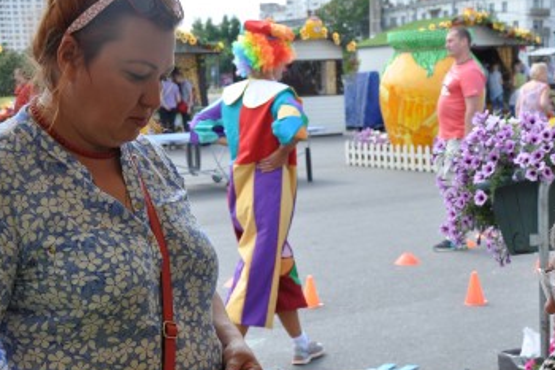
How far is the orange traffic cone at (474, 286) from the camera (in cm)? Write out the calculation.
Opposite edges: (475, 270), (475, 306)
True size ≈ 27.4 cm
Apparent size = 306 - 270 = 36 px
Focal length ≈ 930 px
Distance = focal length * true size / apparent size = 930 * 27.4 / 36 = 707.8 cm
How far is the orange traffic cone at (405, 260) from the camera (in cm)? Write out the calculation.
Opposite edges: (394, 262), (420, 261)
True size ≈ 23.6 cm
Apparent size = sqrt((420 - 394)^2 + (262 - 261)^2) = 26 px
Distance = focal length * true size / apparent size = 930 * 23.6 / 26 = 844.2 cm
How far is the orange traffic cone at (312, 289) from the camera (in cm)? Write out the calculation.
Opposite edges: (306, 276), (317, 308)
True size ≈ 25.7 cm
Apparent size = sqrt((317 - 306)^2 + (308 - 276)^2) = 34 px
Distance = focal length * true size / apparent size = 930 * 25.7 / 34 = 703.0 cm
